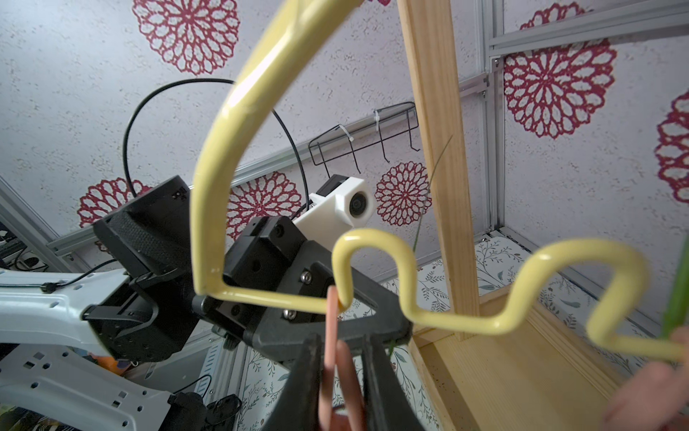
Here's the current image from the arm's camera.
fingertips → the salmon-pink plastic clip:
0.012 m
